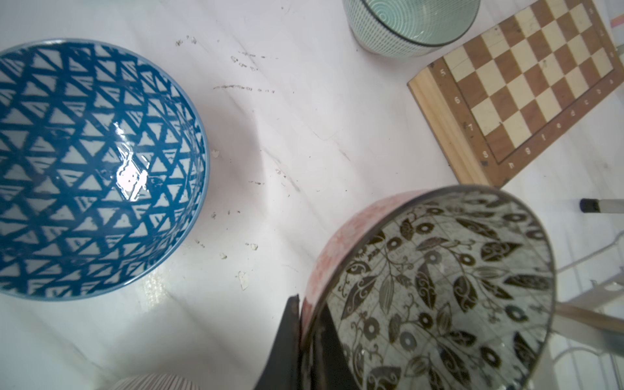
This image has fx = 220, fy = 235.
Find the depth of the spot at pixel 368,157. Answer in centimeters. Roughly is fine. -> Approximately 20 centimeters
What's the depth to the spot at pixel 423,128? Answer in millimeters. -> Approximately 217 millimeters
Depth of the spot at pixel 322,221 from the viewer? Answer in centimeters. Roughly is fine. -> Approximately 19 centimeters
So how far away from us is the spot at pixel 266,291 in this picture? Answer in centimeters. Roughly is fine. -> Approximately 17 centimeters
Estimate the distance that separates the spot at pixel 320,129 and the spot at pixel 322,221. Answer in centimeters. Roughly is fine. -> Approximately 8 centimeters
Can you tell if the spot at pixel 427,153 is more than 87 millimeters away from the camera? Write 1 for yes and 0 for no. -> 1
